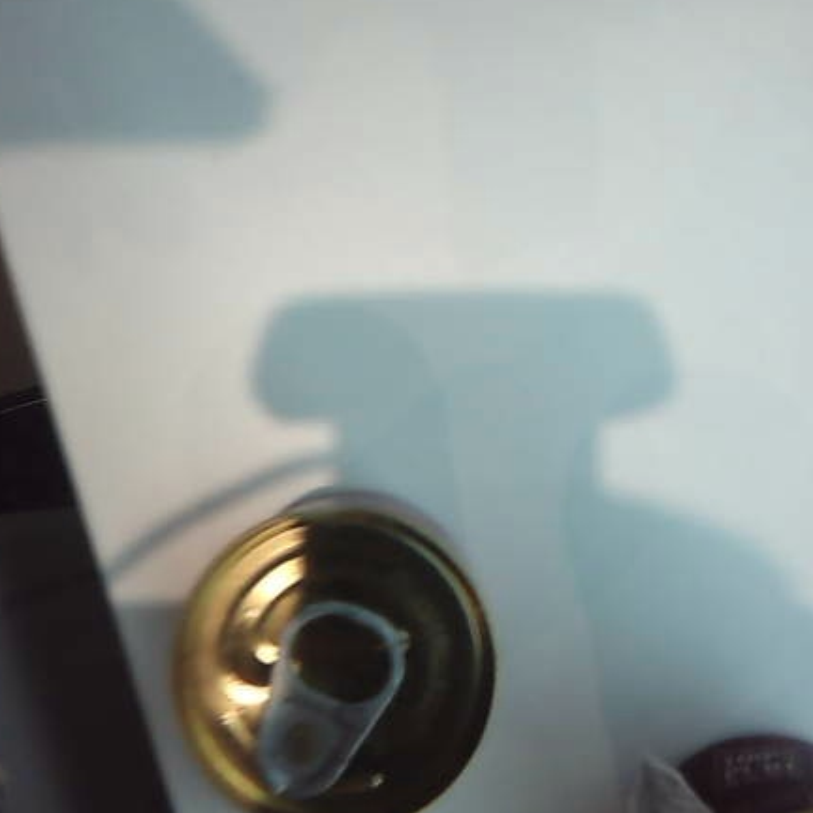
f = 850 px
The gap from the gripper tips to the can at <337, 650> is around 1.8 inches.
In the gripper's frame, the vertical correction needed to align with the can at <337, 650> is 0.9 inches down.
